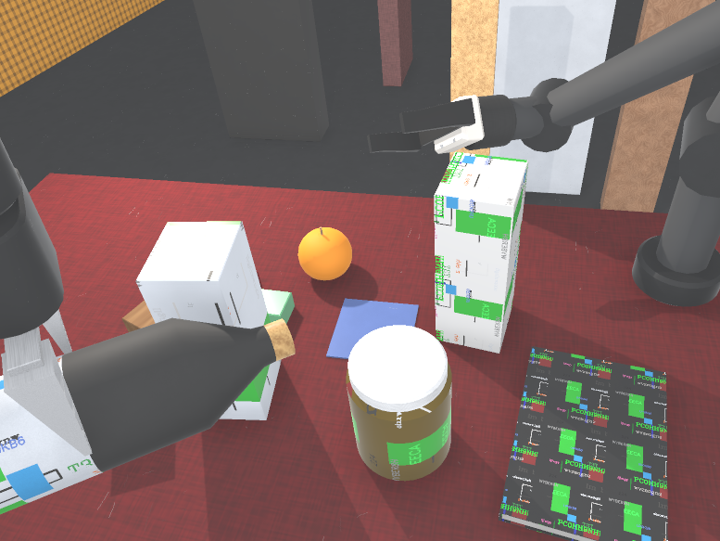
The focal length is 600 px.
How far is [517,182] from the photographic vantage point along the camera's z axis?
0.521 metres

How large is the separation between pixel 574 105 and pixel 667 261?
0.685 ft

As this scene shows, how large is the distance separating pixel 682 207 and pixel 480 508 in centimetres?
35.5

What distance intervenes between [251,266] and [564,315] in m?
0.344

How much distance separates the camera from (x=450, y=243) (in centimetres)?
54.8

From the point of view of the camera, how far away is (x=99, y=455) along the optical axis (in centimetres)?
39.8

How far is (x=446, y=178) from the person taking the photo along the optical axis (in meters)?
0.535

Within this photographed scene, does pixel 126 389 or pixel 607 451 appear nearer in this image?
pixel 126 389

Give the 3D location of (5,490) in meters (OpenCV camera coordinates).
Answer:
(-0.224, 0.138, 0.378)

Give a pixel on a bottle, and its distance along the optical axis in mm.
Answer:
(127,402), 398 mm

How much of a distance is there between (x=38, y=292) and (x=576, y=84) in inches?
24.00

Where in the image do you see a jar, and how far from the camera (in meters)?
(400,401), 0.452 meters

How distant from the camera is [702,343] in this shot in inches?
24.00

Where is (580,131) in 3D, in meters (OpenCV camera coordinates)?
(0.761, -0.480, 2.073)

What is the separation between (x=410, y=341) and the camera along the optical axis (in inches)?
19.44

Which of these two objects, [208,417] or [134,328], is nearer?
[208,417]

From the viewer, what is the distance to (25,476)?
380mm

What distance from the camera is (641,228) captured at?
29.47 inches

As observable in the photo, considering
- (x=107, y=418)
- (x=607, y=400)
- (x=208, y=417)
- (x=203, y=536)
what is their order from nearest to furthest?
(x=107, y=418), (x=208, y=417), (x=203, y=536), (x=607, y=400)

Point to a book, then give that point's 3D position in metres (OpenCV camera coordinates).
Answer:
[590, 453], at (0.199, 0.158, 0.518)

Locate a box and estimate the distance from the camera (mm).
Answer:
(477,248), 541 mm
